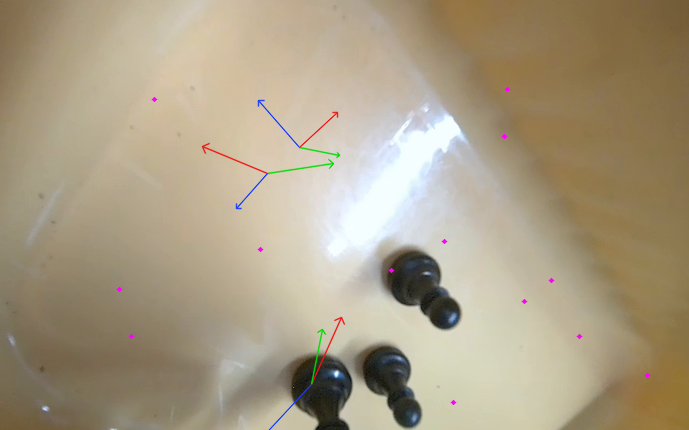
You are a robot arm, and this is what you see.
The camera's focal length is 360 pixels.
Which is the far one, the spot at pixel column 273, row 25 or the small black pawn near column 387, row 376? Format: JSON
{"value": "small black pawn near column 387, row 376"}
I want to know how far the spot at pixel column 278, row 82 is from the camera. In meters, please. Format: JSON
{"value_m": 0.086}
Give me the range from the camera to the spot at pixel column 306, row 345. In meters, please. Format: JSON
{"value_m": 0.111}
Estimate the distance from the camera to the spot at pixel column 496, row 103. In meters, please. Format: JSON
{"value_m": 0.094}
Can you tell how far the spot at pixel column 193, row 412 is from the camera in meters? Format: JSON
{"value_m": 0.109}
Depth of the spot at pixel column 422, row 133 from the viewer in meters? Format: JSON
{"value_m": 0.098}
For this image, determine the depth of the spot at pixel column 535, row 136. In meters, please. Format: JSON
{"value_m": 0.094}
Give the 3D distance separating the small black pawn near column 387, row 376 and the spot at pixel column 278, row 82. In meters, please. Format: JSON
{"value_m": 0.084}
